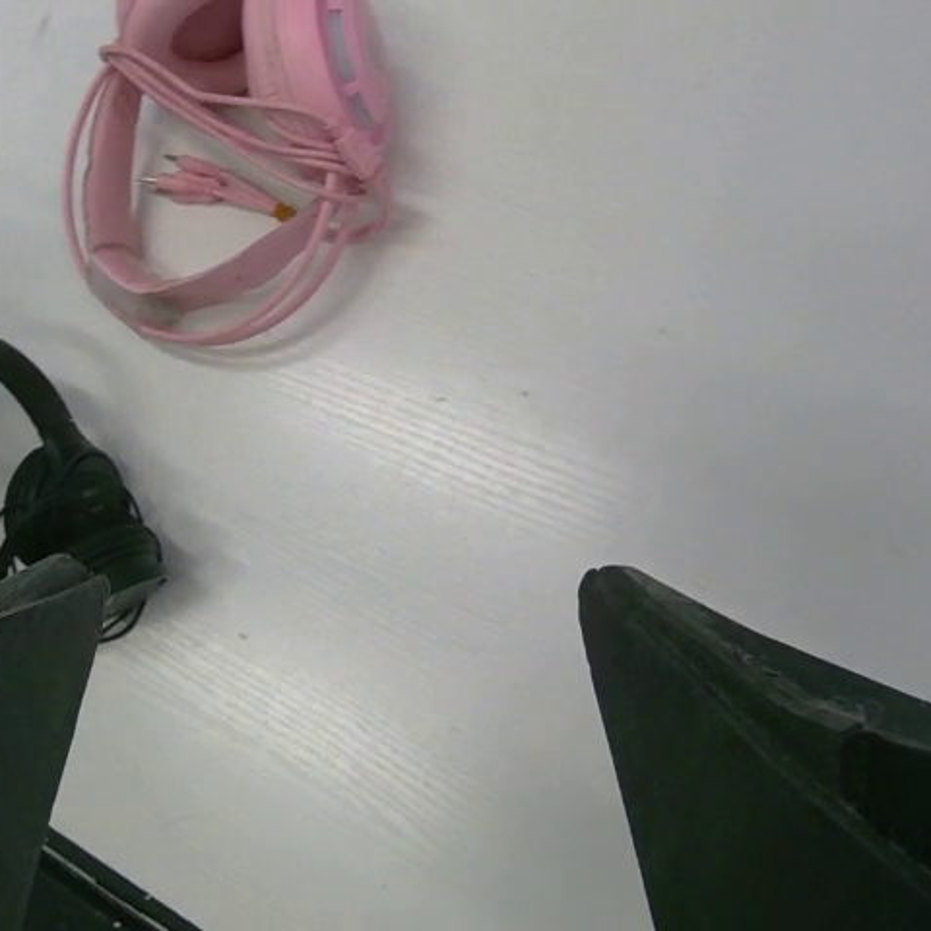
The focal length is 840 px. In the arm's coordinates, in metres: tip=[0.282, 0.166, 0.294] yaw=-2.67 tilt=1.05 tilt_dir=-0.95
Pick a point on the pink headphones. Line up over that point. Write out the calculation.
Pink headphones: at (270, 57)
Where the gripper would land: (486, 583)
Offset right in the image ≈ -0.085 m
Offset up in the image ≈ 0.238 m
Image right, in the arm's axes = (cos(yaw), sin(yaw)) = (cos(-2.67), sin(-2.67)) = (-0.891, -0.454)
Image up, in the arm's axes = (-sin(yaw), cos(yaw)) = (0.454, -0.891)
Move = offset right * image right + offset up * image up = -0.085 * (-0.891, -0.454) + 0.238 * (0.454, -0.891) = (0.184, -0.173) m
New position = tip + move = (0.282, 0.166) + (0.184, -0.173) = (0.466, -0.007) m
Distance to move = sqrt(0.184^2 + (-0.173)^2) = 0.253 m
Already lined up (within 0.02 m)? 0.253 >= 0.02, so no
